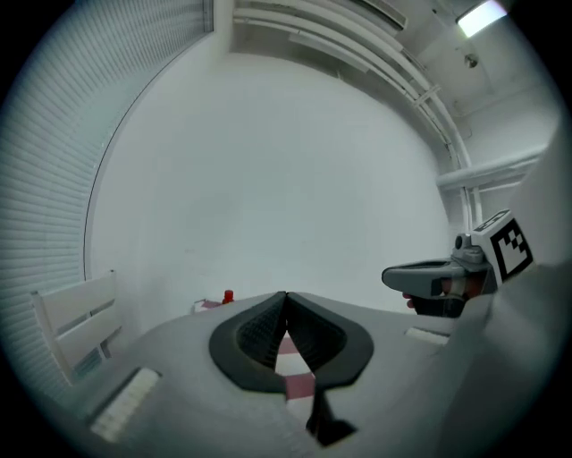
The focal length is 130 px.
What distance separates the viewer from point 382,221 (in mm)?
790

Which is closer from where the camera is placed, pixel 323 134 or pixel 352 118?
pixel 323 134

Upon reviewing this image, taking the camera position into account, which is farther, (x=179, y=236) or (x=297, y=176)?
(x=297, y=176)

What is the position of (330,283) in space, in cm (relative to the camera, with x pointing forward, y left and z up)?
(66.6, -23.5, -28.8)

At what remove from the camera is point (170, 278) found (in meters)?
0.482

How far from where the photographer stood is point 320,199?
0.681 m

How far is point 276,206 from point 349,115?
929 millimetres

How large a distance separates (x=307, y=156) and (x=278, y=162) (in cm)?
17.2

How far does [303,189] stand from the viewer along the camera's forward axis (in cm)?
66.1

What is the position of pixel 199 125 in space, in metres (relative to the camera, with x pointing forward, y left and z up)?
(0.542, 0.456, 0.548)

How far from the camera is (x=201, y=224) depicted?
0.538 meters

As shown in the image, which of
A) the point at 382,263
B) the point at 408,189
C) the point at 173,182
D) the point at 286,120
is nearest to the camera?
the point at 173,182

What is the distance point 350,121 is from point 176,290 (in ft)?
4.886

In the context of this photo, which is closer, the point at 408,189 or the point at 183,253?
the point at 183,253

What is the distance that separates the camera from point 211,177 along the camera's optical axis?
1.825 feet

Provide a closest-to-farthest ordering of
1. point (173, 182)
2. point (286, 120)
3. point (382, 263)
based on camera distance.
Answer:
point (173, 182) → point (286, 120) → point (382, 263)

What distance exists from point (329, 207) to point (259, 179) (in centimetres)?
38.3

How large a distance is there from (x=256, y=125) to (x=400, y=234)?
1215 millimetres

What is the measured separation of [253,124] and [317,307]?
83.5 cm

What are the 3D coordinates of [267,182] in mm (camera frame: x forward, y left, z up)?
(619, 85, 217)

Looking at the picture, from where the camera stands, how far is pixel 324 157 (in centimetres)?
70.5

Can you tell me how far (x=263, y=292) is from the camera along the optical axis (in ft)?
1.917

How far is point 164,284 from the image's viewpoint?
0.470m
